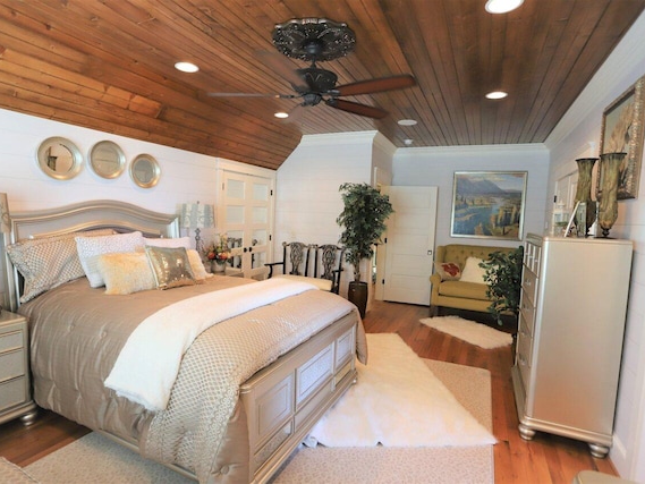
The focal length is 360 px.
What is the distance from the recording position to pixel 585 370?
2273 millimetres

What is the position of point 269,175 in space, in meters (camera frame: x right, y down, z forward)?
(-0.82, -1.03, 5.50)

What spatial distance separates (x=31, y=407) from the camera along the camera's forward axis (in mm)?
2377

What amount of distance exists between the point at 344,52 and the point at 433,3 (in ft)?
1.82

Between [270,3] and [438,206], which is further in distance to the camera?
[438,206]

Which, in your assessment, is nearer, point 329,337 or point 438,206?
point 329,337

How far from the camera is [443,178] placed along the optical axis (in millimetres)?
5938

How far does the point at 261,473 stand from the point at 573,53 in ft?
10.5

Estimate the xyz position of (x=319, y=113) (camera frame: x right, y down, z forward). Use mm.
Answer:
(-39, -1465, 4101)

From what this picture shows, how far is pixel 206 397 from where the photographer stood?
164cm

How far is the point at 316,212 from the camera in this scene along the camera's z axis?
17.6ft

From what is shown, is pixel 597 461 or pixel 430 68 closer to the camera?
pixel 597 461

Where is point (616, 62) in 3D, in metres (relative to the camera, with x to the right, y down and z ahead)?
(2.01, -1.22, 2.47)

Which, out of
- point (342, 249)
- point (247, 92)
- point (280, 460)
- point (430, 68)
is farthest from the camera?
point (342, 249)

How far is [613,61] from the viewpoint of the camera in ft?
8.11

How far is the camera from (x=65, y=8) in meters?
2.05

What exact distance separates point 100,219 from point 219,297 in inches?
66.4

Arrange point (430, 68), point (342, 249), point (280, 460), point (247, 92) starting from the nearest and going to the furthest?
1. point (280, 460)
2. point (430, 68)
3. point (247, 92)
4. point (342, 249)

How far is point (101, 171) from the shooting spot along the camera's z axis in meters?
3.23

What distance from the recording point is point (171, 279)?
2819 mm

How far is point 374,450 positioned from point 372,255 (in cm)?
284

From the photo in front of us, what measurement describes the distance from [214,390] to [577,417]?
7.45 ft

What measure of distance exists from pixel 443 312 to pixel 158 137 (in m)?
4.41
